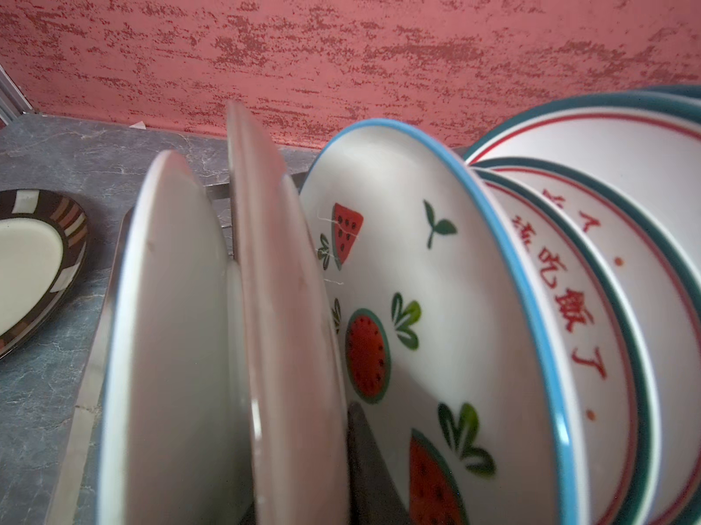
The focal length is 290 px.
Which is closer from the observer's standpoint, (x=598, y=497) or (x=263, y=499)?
(x=263, y=499)

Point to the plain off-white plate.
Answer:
(277, 295)

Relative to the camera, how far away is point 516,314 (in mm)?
68

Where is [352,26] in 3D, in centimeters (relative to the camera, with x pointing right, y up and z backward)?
(0.1, 24.5, -32.2)

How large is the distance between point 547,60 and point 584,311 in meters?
0.335

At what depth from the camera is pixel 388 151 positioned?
11.2cm

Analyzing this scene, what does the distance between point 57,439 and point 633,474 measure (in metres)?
0.332

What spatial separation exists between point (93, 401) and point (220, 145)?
13.01 inches

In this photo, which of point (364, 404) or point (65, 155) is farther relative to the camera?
point (65, 155)

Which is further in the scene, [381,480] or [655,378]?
[655,378]

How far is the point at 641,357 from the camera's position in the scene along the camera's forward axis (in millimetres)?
101

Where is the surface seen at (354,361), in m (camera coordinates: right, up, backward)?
(0.001, -0.046, -0.148)

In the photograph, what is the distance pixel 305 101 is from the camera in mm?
394

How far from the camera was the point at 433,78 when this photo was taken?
1.169ft

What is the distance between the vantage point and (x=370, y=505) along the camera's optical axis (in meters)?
0.060

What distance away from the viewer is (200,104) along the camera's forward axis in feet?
1.366

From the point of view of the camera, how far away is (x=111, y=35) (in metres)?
0.354

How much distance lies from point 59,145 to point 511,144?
57.2cm
